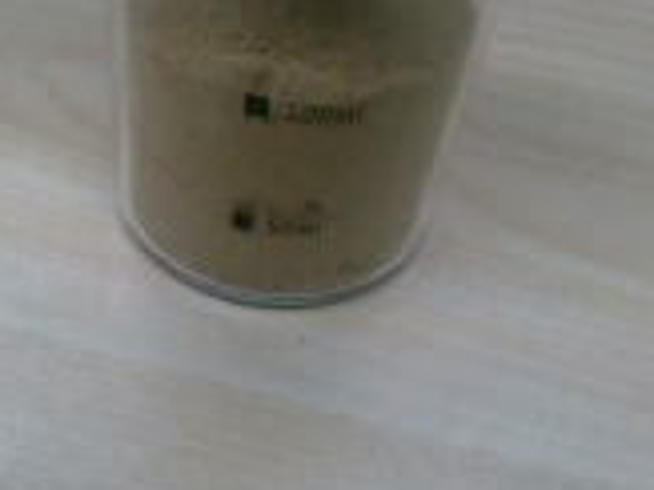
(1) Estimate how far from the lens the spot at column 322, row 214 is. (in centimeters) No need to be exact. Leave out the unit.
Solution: 14
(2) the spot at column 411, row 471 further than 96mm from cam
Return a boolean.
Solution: true
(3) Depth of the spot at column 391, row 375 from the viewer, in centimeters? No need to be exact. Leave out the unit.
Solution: 15
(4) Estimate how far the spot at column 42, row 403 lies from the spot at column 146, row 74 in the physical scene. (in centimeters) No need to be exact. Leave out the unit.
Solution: 5
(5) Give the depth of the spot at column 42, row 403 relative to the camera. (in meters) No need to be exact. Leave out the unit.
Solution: 0.13
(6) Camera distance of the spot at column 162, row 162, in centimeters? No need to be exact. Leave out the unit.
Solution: 14
